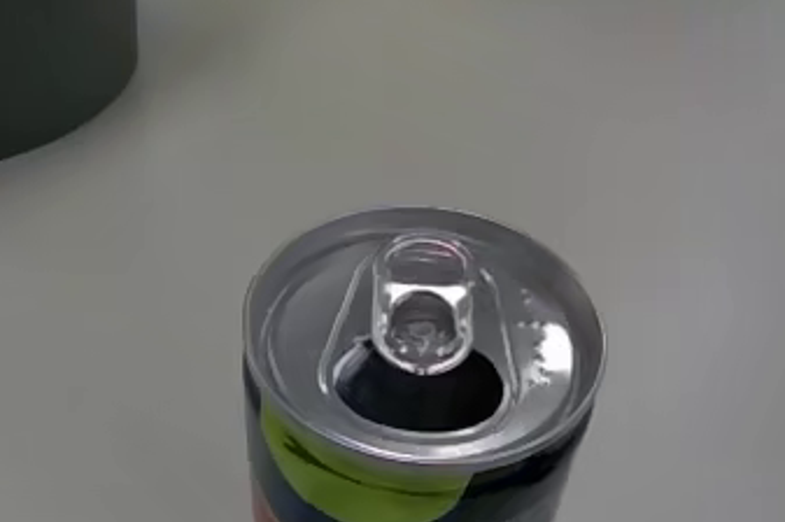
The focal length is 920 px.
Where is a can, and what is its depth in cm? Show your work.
Location: (413, 429)
Opposite edges: (252, 483), (564, 483)
Size in pixels = 564 − 252 = 312 px
Real size ≈ 4.7 cm
Distance from the camera = focal length × real size ÷ size in pixels = 920 × 4.7 ÷ 312 = 13.9 cm
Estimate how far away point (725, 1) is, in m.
0.44
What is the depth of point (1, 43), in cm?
30.3
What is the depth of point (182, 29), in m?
0.40
